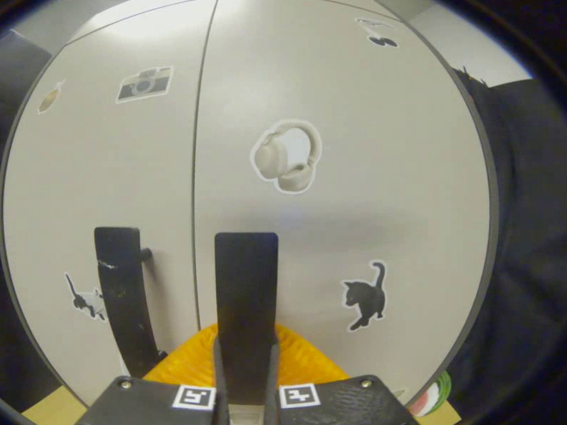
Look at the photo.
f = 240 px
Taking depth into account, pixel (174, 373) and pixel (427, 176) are 8.5 in apart.
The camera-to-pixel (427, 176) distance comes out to 6.0 in.
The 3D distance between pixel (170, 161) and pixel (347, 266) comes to 5.8 in.
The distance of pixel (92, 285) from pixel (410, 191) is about 10.6 in.
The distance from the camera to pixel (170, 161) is 5.6 in.
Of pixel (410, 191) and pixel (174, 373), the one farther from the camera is pixel (410, 191).
